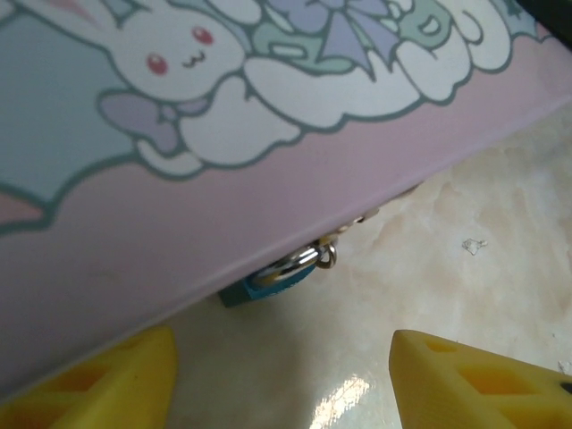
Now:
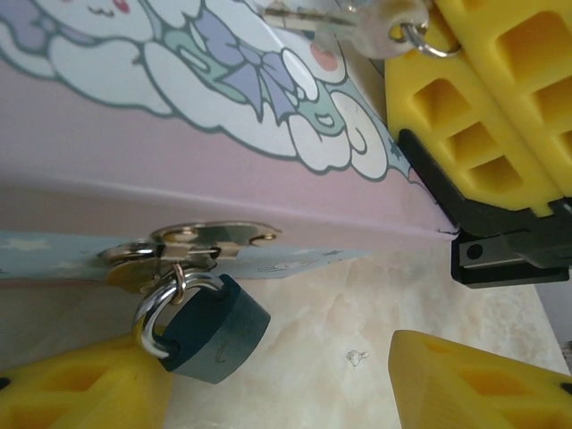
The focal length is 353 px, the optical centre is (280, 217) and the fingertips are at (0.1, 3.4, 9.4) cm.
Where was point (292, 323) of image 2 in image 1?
[395, 218]
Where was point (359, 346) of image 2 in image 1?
[476, 234]
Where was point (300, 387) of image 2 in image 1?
[413, 278]
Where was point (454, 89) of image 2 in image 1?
out of view
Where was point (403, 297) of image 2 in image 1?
[528, 178]
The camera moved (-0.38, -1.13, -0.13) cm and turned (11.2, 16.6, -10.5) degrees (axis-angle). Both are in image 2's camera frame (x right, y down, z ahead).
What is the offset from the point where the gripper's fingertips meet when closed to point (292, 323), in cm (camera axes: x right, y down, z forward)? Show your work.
In image 1: (395, 218)
Lens distortion: small
Without the rotation = (395, 218) rotated by (-11.2, -16.6, 10.5) degrees = (282, 298)
Shift in y = 298 - 323 = -25 px
Pixels from centre = 298 - 217 = 81 px
Depth = (focal length · move down - pixels from centre · move ahead) / shift = (353 · (-1.13) - 81 · (-0.13)) / (-25) = (-398.89 - (-10.53)) / (-25) = -388.36 / (-25) = 15.5 cm
Right of the camera = (x - centre x) · depth / focal length = (292 - 280) · 15.5 / 353 = 0.5 cm
Down from the camera = (y - centre y) · depth / focal length = (323 - 217) · 15.5 / 353 = 4.7 cm
Offset = (right, down, depth) - fingertips = (0.5, 4.7, 15.5) - (0.1, 3.4, 9.4) = (0.4, 1.3, 6.1) cm
Would closing now pinch that exact spot? no
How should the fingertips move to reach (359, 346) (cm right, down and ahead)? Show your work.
In image 1: (476, 234)
Lens distortion: small
Without the rotation = (476, 234) rotated by (-11.2, -16.6, 10.5) degrees = (351, 324)
Shift in y = 324 - 346 = -22 px
Pixels from centre = 324 - 217 = 107 px
Depth = (focal length · move down - pixels from centre · move ahead) / shift = (353 · (-1.13) - 107 · (-0.13)) / (-22) = (-398.89 - (-13.91)) / (-22) = -384.98 / (-22) = 17.5 cm
Right of the camera = (x - centre x) · depth / focal length = (359 - 280) · 17.5 / 353 = 3.9 cm
Down from the camera = (y - centre y) · depth / focal length = (346 - 217) · 17.5 / 353 = 6.4 cm
Offset = (right, down, depth) - fingertips = (3.9, 6.4, 17.5) - (0.1, 3.4, 9.4) = (3.8, 3.0, 8.1) cm
Would closing now pinch that exact spot? no
